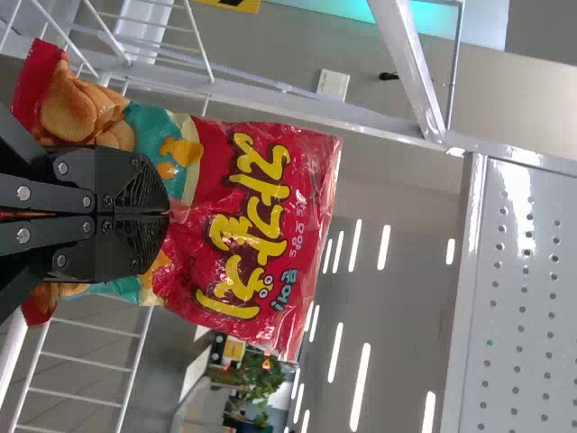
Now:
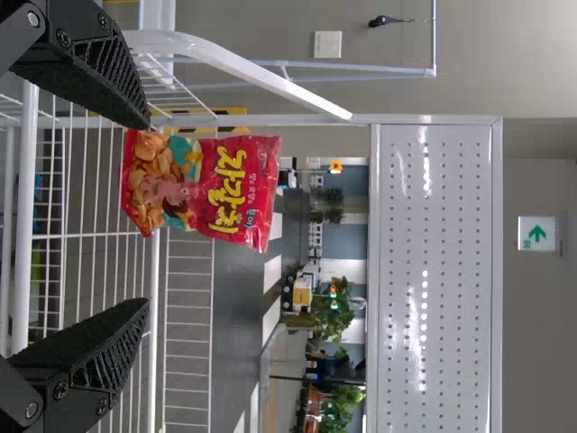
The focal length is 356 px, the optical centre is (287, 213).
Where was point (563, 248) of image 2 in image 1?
hidden
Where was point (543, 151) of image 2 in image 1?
hidden
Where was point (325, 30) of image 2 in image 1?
[332, 70]
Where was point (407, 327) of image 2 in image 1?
out of view
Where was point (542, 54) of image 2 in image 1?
[546, 149]
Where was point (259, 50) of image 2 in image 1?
[256, 73]
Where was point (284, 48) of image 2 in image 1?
[285, 77]
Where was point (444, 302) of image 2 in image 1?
out of view
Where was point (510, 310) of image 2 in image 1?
hidden
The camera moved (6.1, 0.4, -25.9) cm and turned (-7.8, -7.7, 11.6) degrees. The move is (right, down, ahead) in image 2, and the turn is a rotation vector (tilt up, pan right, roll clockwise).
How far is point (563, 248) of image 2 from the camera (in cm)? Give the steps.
Same point in image 1: hidden, so can't triangulate
Depth ≈ 225.1 cm
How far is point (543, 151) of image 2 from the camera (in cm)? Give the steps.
Same point in image 1: hidden, so can't triangulate
Depth ≈ 197.8 cm
